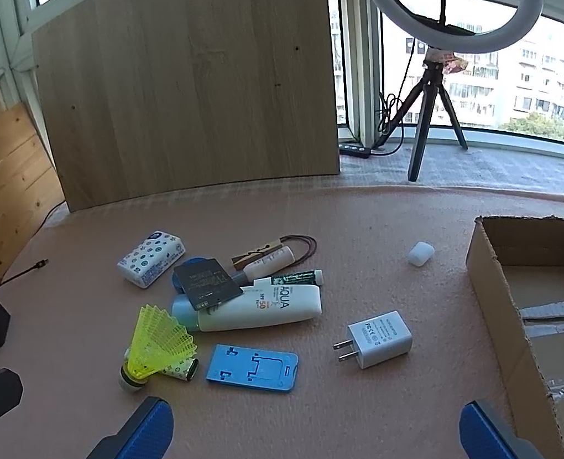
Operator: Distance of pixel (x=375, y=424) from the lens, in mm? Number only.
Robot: 218
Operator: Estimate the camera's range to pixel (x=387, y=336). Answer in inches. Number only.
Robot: 10.1
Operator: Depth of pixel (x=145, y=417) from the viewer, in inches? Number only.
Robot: 3.3
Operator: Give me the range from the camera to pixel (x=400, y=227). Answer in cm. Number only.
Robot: 40.3
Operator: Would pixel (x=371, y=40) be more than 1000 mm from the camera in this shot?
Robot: No
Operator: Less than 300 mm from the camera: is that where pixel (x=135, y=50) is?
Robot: No
